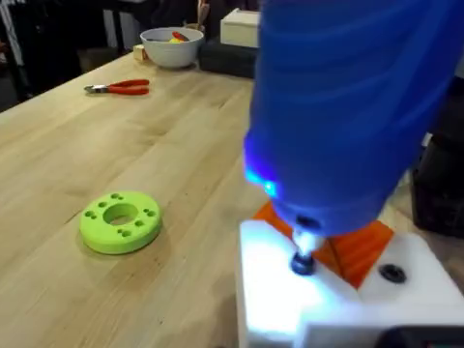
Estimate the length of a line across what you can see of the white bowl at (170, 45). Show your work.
Actual size: about 12.7 cm
Opposite edges: (144, 47), (198, 47)
Size in the image = 198 - 144 = 54 px
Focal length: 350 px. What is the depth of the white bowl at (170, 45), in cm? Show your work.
Distance from the camera = focal length * actual size / size in the image = 350 * 12.7 / 54 = 82.3 cm
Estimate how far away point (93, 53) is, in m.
2.457
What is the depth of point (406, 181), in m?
0.494
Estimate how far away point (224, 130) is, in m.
0.606
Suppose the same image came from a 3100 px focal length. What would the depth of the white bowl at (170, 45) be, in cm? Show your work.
Distance from the camera = focal length * actual size / size in the image = 3100 * 12.7 / 54 = 729.1 cm
